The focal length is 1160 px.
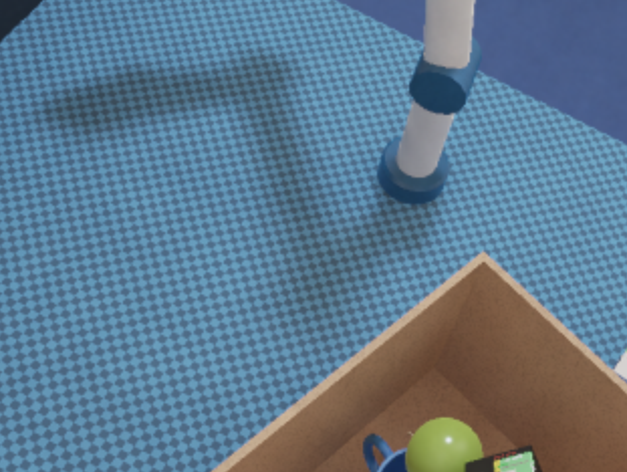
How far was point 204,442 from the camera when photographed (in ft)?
3.809

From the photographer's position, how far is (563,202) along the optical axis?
4.521 ft

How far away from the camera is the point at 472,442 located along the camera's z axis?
1026 mm

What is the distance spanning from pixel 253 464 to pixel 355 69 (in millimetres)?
637

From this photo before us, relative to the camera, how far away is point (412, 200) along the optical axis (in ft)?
4.386

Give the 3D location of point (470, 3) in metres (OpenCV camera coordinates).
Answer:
(0.152, -0.226, 1.110)

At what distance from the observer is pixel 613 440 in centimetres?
105.1

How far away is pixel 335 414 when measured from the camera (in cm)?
105.2

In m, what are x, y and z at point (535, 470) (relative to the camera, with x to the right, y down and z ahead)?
(0.188, 0.199, 0.976)

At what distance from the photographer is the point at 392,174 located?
132.5 cm

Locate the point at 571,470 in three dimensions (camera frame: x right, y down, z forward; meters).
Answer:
(0.255, 0.232, 1.136)

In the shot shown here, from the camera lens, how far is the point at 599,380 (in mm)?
1016

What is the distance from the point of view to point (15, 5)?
1390mm
